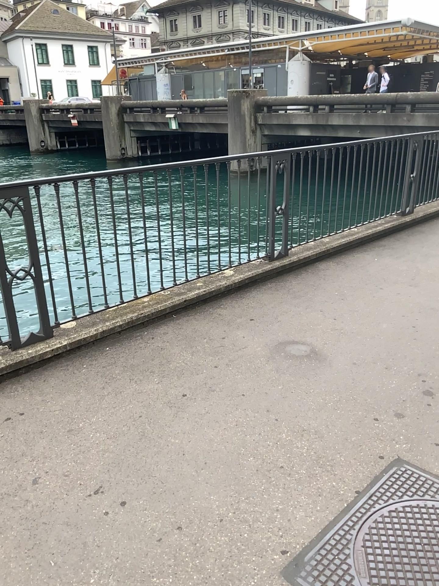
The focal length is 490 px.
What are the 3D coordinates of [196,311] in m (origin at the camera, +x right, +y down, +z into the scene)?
(-0.17, 0.20, 3.87)

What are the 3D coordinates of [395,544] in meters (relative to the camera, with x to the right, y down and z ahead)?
(0.65, 0.95, 1.79)

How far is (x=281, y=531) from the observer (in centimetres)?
186

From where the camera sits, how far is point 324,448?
90.4 inches

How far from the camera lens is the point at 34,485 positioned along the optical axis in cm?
211

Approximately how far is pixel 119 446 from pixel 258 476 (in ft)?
2.25

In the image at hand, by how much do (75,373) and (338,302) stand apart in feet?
7.06

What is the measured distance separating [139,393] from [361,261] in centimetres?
302

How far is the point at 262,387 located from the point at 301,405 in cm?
27

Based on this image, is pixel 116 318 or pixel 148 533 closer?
pixel 148 533

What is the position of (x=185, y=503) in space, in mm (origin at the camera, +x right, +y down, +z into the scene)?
(-136, 887, 1993)

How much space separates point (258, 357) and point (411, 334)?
114cm

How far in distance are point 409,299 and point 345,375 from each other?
4.65 ft

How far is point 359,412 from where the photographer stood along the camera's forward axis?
101 inches

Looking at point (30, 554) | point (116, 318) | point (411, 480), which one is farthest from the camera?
point (116, 318)

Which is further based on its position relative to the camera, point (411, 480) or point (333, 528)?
point (411, 480)

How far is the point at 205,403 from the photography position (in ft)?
8.74

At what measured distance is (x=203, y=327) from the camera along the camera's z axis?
3.58 m

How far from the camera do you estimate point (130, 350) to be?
3.27 metres

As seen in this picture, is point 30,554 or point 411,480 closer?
point 30,554

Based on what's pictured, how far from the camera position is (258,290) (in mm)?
4270

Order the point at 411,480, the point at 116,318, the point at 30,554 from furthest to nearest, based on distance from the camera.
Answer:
the point at 116,318 > the point at 411,480 > the point at 30,554

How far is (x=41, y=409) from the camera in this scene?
2627 millimetres
